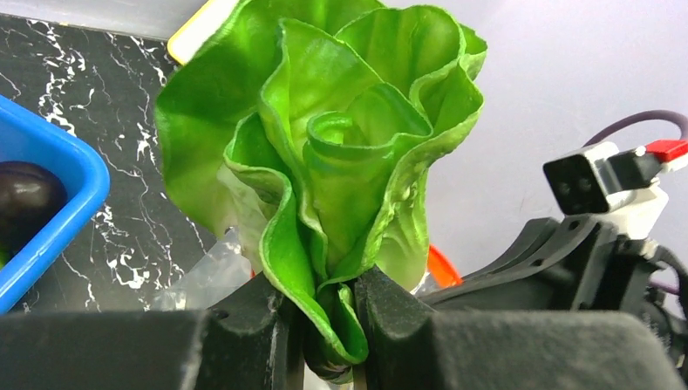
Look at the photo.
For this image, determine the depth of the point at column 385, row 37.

11.9 cm

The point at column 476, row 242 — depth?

73.8 cm

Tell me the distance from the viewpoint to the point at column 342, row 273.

9.6 cm

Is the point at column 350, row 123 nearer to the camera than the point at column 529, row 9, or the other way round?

the point at column 350, row 123

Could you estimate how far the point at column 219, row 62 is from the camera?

11.0 cm

